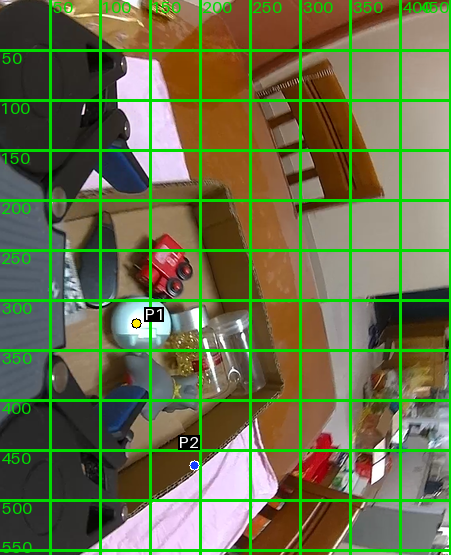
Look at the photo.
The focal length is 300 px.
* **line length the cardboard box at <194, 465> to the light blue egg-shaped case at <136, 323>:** 14.0 cm
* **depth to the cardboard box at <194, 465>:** 23.0 cm
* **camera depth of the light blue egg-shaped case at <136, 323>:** 24.9 cm
